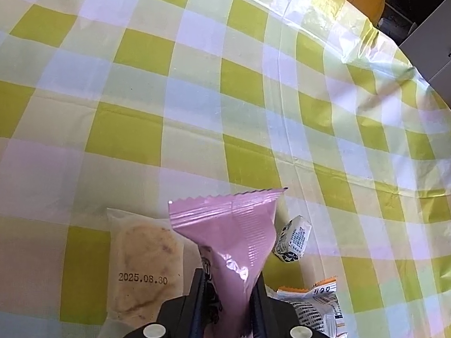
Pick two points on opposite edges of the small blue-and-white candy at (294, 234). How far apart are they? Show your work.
Real size: about 3.7 cm
Opposite edges: (283, 261), (303, 217)
Size in the image = sqrt((303 - 283)^2 + (261 - 217)^2) = 48 px
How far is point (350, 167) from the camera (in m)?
0.339
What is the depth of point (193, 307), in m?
0.091
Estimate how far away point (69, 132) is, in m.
0.175
